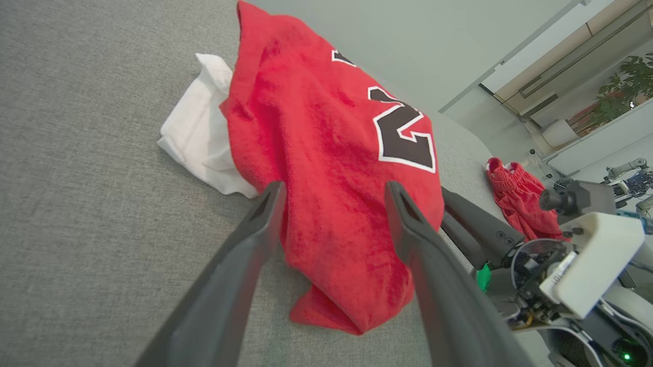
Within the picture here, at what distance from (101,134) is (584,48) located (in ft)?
13.672

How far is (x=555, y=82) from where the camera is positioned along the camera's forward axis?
2952mm

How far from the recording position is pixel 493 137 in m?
2.409

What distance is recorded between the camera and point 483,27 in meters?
0.641

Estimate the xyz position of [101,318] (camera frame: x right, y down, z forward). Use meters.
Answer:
(-0.100, 0.064, 0.105)

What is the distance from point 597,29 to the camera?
2.456 metres

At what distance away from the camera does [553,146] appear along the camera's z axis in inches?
130.13

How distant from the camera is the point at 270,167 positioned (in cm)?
12.1

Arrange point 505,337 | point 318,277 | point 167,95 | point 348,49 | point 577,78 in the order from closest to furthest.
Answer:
point 505,337 < point 318,277 < point 167,95 < point 348,49 < point 577,78

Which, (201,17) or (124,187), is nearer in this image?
(124,187)

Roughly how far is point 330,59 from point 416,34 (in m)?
0.617

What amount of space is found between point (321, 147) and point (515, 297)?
147 mm

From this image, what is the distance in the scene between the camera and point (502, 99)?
10.513 feet

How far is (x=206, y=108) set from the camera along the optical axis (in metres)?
0.175

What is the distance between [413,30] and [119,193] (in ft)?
2.380

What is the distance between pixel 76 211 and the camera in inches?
4.48

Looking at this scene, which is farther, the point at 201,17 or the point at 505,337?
the point at 201,17

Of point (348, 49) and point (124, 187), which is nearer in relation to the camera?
point (124, 187)

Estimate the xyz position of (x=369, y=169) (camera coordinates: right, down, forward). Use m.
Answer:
(0.023, -0.003, 0.134)

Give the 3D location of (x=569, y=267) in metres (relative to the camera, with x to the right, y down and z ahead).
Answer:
(0.131, 0.049, 0.128)

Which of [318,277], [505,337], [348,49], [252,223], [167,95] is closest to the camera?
[505,337]

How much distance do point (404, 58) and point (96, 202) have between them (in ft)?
2.478

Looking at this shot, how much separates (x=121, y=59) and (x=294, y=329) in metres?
0.209
